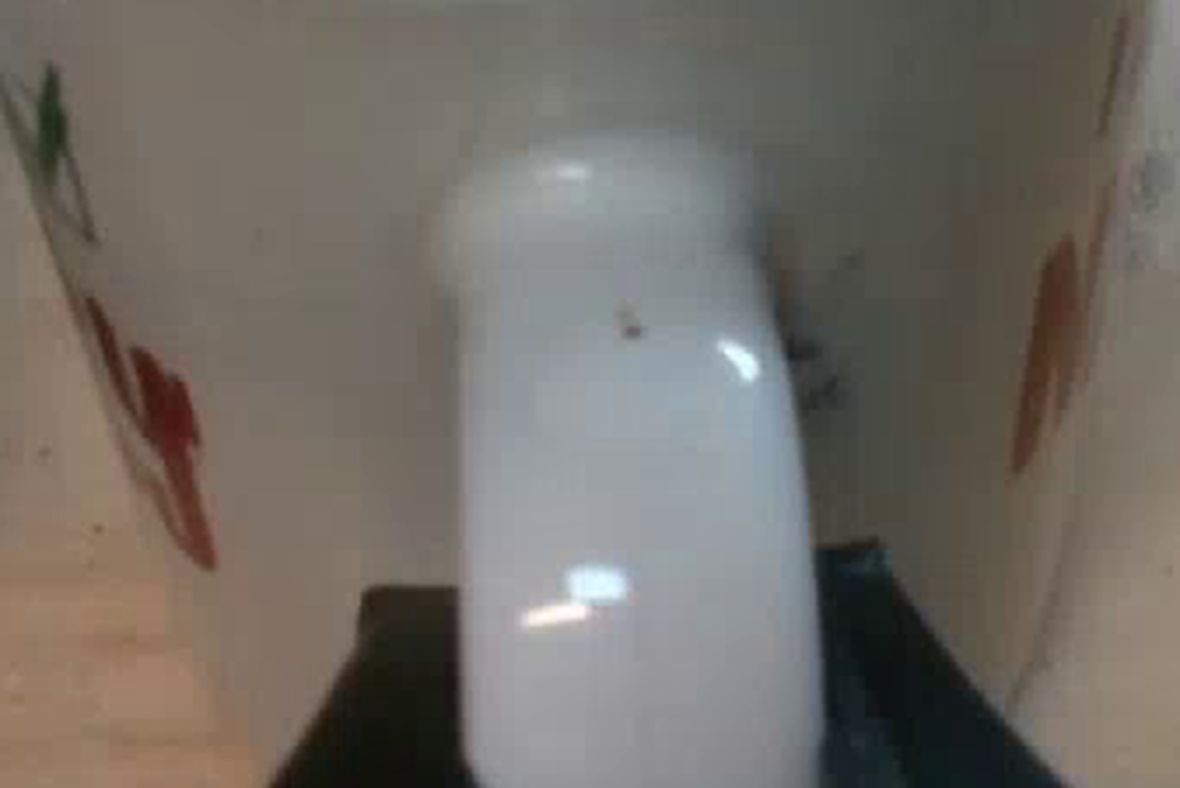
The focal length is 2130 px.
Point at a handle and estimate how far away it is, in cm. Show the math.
Location: (642, 705)
Edge pixels: (462, 606), (812, 590)
Span in the image = sqrt((812 - 462)^2 + (606 - 590)^2) = 350 px
Actual span ≈ 1.6 cm
Depth = focal length * actual span / span in the image = 2130 * 1.6 / 350 = 9.7 cm
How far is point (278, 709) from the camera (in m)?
0.164
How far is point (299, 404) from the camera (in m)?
0.135
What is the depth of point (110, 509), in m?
0.202
